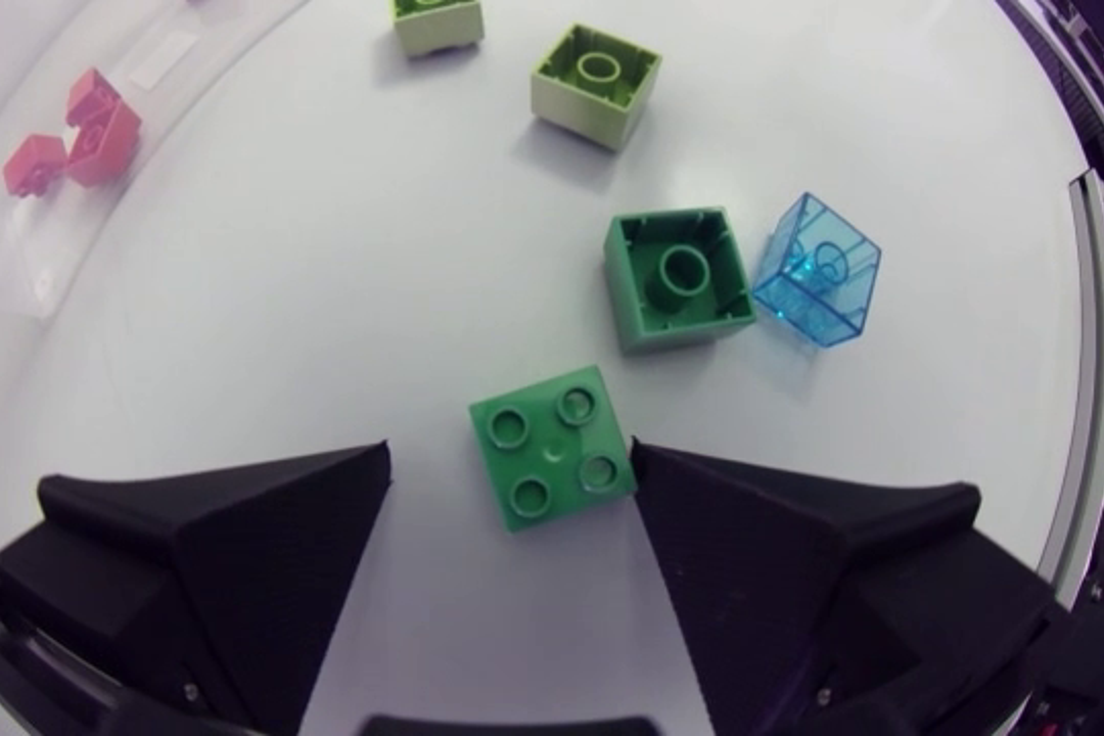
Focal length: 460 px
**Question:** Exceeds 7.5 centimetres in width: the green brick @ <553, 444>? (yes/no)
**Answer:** no

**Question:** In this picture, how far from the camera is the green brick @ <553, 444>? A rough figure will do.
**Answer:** Around 10 centimetres.

